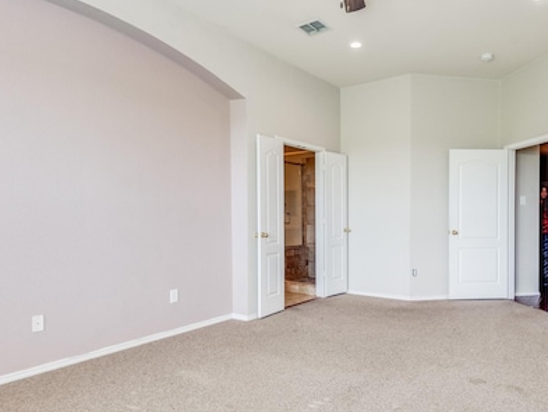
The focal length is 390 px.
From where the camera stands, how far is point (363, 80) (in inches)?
215

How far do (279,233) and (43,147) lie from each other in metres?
2.43

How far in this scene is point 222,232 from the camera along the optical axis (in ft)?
14.8

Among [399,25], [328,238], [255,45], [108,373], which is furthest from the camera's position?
[328,238]

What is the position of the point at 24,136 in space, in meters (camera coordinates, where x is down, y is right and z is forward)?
(-0.49, -1.75, 3.20)

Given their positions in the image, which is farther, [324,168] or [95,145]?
[324,168]

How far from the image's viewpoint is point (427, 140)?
5.12 m

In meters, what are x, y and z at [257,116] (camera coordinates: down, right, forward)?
(-1.00, -0.15, 4.59)

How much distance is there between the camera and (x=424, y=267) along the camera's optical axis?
5032mm

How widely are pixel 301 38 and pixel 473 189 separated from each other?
2906 mm

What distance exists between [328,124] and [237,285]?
8.62 feet

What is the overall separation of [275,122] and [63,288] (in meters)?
2.76

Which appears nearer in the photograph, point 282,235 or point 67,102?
point 67,102

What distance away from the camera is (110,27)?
12.1 ft

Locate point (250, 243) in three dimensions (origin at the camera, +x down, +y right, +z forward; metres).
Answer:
(0.43, -0.23, 4.47)

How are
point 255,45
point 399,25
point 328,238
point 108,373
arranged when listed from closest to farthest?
point 108,373, point 399,25, point 255,45, point 328,238

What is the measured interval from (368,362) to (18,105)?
126 inches

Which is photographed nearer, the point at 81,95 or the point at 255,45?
the point at 81,95

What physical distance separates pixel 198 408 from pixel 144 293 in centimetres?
162

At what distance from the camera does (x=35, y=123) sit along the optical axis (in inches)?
128

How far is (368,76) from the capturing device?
17.4ft

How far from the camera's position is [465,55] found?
4402mm

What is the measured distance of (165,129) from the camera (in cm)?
405
